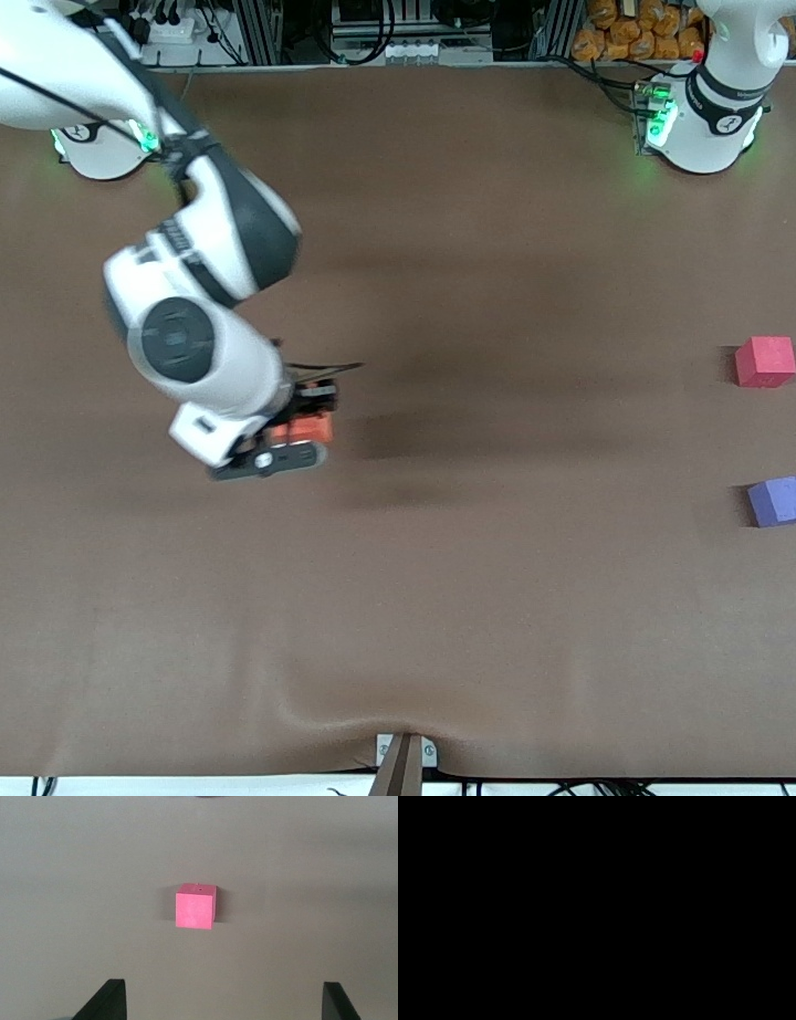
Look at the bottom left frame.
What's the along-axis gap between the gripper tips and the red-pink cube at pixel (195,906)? ~37.9 centimeters
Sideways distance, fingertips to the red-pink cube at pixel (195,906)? 7.1 centimeters left
